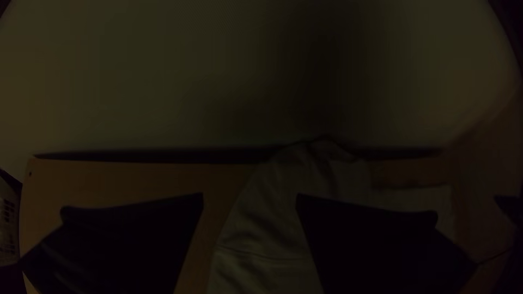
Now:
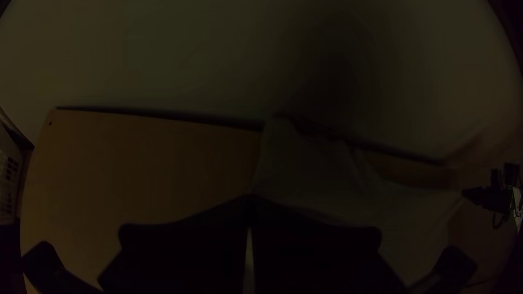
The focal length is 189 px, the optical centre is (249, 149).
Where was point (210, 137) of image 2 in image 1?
[172, 176]
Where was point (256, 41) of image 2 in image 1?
[198, 65]
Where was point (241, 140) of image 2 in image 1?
[205, 175]
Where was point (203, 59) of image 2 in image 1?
[148, 95]
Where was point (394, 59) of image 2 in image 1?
[373, 53]
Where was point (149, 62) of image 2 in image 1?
[97, 106]
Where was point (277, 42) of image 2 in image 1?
[222, 61]
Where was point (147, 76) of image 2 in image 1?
[101, 119]
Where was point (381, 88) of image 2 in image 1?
[362, 89]
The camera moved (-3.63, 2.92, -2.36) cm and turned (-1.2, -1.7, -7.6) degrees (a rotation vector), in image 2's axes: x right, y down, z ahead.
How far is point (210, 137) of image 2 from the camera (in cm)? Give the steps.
In image 1: (172, 176)
Lens distortion: too large to triangulate
Estimated depth ≈ 22.5 cm
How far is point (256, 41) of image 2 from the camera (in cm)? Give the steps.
In image 1: (198, 65)
Lens distortion: too large to triangulate
Estimated depth ≈ 16.8 cm
